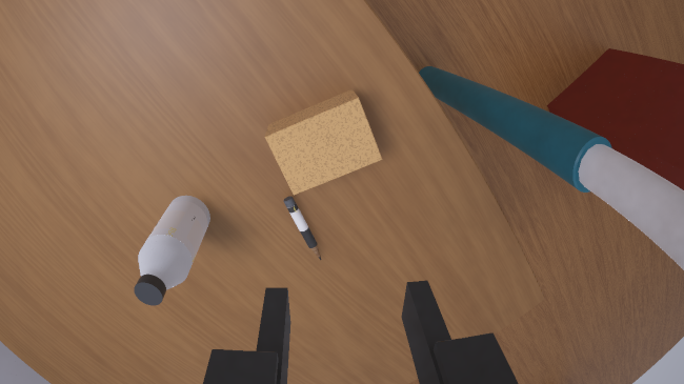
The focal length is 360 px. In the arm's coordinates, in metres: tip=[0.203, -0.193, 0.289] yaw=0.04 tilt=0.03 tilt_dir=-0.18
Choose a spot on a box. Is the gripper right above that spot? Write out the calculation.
Box: pixel (323, 142)
Where the gripper would land: (313, 103)
Gap right in the picture ≈ 0.007 m
Gap up in the picture ≈ -0.031 m
Picture right, in the arm's axes = (cos(yaw), sin(yaw)) = (cos(0.04), sin(0.04)) = (0.999, 0.040)
Picture up, in the arm's axes = (-sin(yaw), cos(yaw)) = (-0.040, 0.999)
Move = gap right × picture right + gap up × picture up = 0.007 × (0.999, 0.040) + (-0.031) × (-0.040, 0.999) = (0.008, -0.031) m
Target = tip + move = (0.203, -0.193) + (0.008, -0.031) = (0.211, -0.224) m
Length of the move = √(0.008² + (-0.031)²) = 0.032 m
Lined up (within 0.02 m)? 0.032 ≥ 0.02, so no
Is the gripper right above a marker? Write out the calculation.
Marker: pixel (301, 224)
Where the gripper would land: (313, 103)
Gap right in the picture ≈ -0.021 m
Gap up in the picture ≈ -0.150 m
Picture right, in the arm's axes = (cos(yaw), sin(yaw)) = (cos(0.04), sin(0.04)) = (0.999, 0.040)
Picture up, in the arm's axes = (-sin(yaw), cos(yaw)) = (-0.040, 0.999)
Move = gap right × picture right + gap up × picture up = -0.021 × (0.999, 0.040) + (-0.150) × (-0.040, 0.999) = (-0.015, -0.151) m
Target = tip + move = (0.203, -0.193) + (-0.015, -0.151) = (0.188, -0.344) m
Length of the move = √((-0.015)² + (-0.151)²) = 0.152 m
Lined up (within 0.02 m)? 0.152 ≥ 0.02, so no
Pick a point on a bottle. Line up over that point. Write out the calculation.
Bottle: pixel (171, 248)
Where the gripper would land: (313, 103)
Gap right in the picture ≈ -0.153 m
Gap up in the picture ≈ -0.116 m
Picture right, in the arm's axes = (cos(yaw), sin(yaw)) = (cos(0.04), sin(0.04)) = (0.999, 0.040)
Picture up, in the arm's axes = (-sin(yaw), cos(yaw)) = (-0.040, 0.999)
Move = gap right × picture right + gap up × picture up = -0.153 × (0.999, 0.040) + (-0.116) × (-0.040, 0.999) = (-0.148, -0.122) m
Target = tip + move = (0.203, -0.193) + (-0.148, -0.122) = (0.055, -0.315) m
Length of the move = √((-0.148)² + (-0.122)²) = 0.192 m
Lined up to begin with (within 0.02 m)? 0.192 ≥ 0.02, so no
